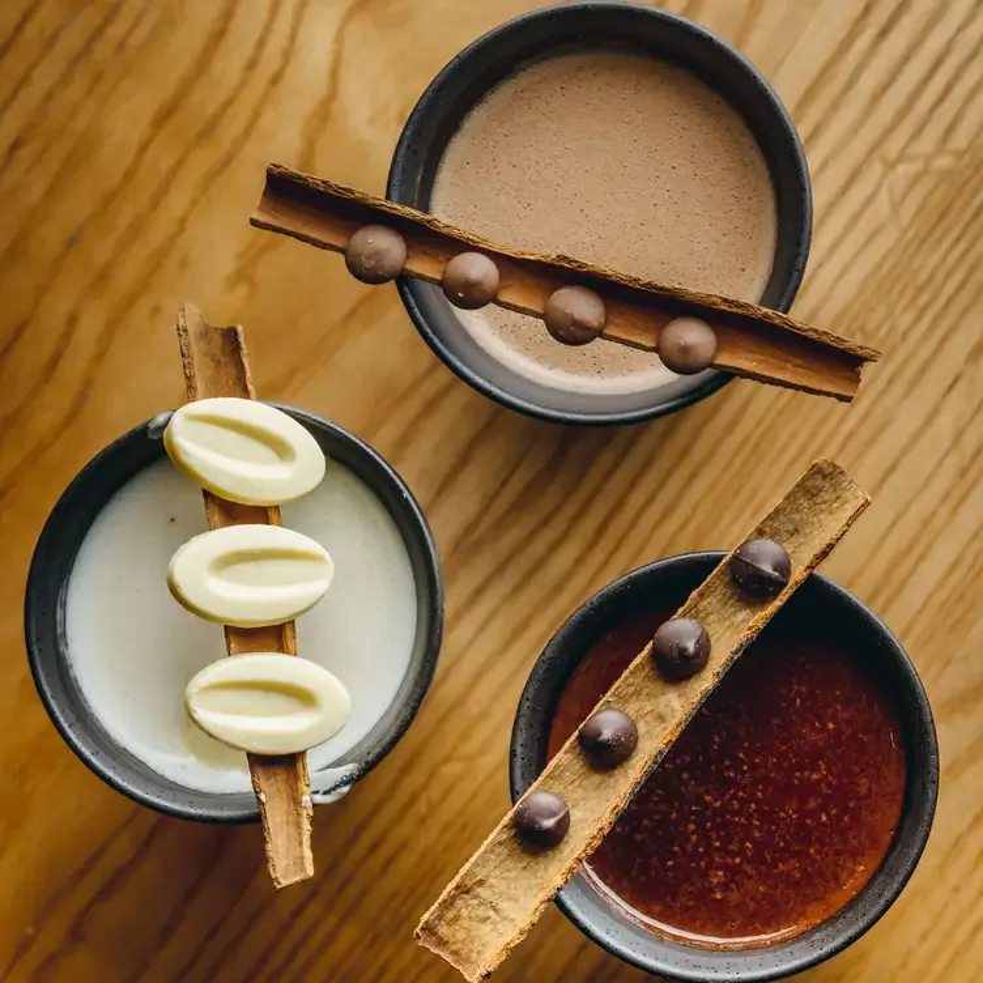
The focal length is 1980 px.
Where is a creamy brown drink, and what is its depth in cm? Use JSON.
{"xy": [609, 196], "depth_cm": 39.3}
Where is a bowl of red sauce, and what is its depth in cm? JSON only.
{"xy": [745, 784], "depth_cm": 38.3}
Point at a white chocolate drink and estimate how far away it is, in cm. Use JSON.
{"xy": [181, 643], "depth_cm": 38.7}
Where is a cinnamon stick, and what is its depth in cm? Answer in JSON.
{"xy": [543, 275], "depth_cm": 36.7}
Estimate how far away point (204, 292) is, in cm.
40.6
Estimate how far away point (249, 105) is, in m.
0.406
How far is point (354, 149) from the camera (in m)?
0.404
